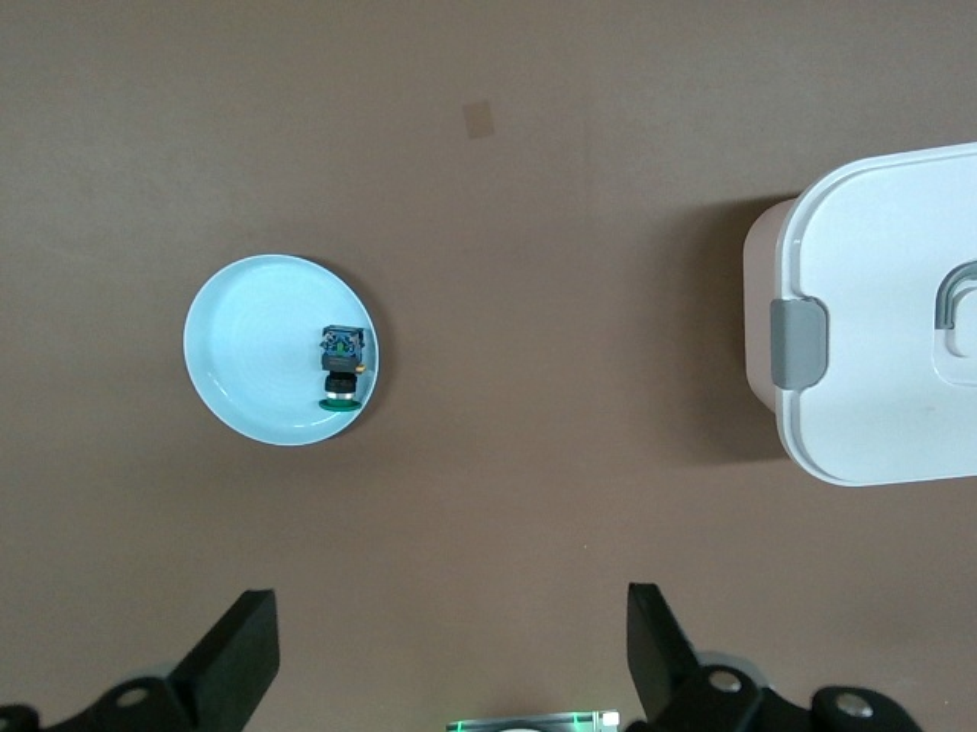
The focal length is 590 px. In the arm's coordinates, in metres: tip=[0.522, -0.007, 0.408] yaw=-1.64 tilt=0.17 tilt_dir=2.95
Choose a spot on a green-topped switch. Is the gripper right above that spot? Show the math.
Green-topped switch: at (342, 369)
Where the gripper would land: (491, 328)
Gap right in the image: about -0.136 m
Gap up in the image: about -0.030 m
Image right, in the arm's axes = (cos(yaw), sin(yaw)) = (cos(-1.64), sin(-1.64)) = (-0.069, -0.998)
Image up, in the arm's axes = (-sin(yaw), cos(yaw)) = (0.998, -0.069)
Move = gap right * image right + gap up * image up = -0.136 * (-0.069, -0.998) + (-0.030) * (0.998, -0.069) = (-0.021, 0.138) m
Target = tip + move = (0.522, -0.007) + (-0.021, 0.138) = (0.501, 0.131) m
Length of the move = sqrt((-0.021)^2 + 0.138^2) = 0.140 m
Lined up (within 0.02 m)? 0.140 >= 0.02, so no
